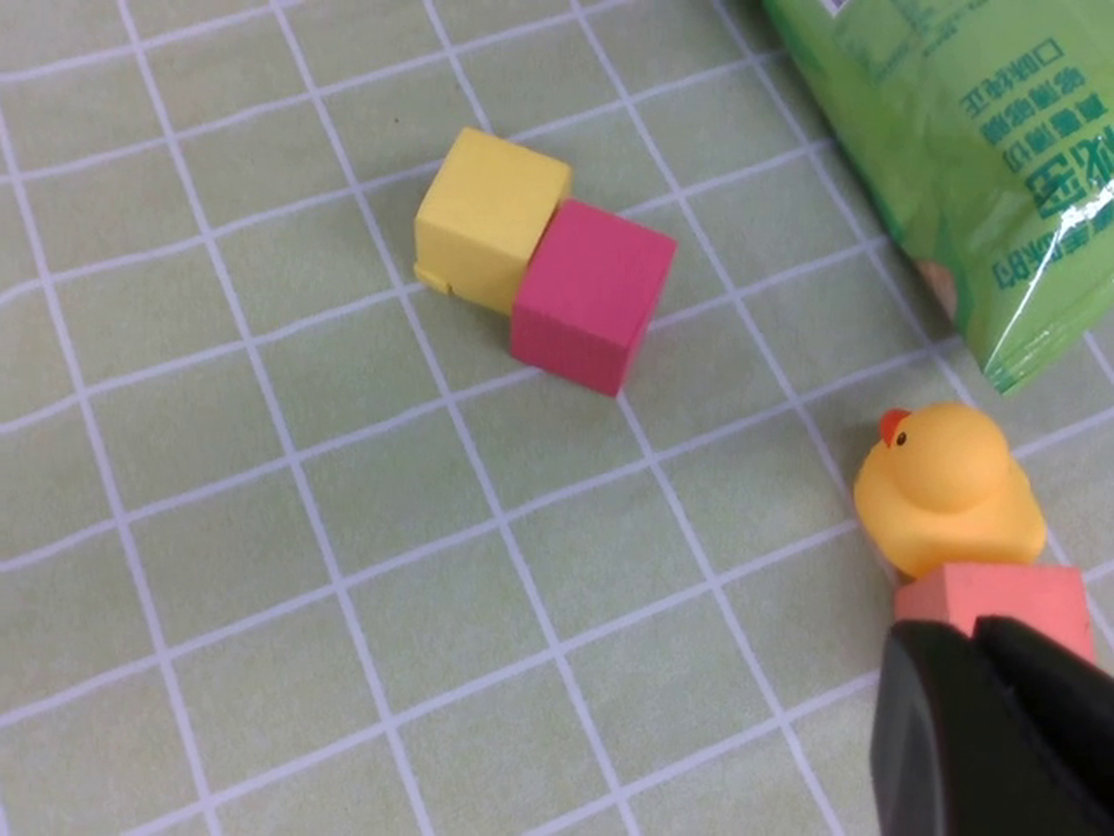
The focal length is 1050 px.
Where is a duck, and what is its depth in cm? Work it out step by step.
Location: (949, 488)
Edges: (856, 503), (1026, 476)
Size in the image = √((1026 - 856)² + (503 - 476)²) = 172 px
Physical size ≈ 4.7 cm
Distance = focal length · physical size / size in the image = 1050 · 4.7 / 172 = 28.7 cm
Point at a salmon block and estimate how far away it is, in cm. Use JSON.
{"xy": [993, 601], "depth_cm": 27.0}
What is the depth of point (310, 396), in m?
0.321
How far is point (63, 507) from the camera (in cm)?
30.4
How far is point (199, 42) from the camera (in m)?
0.373
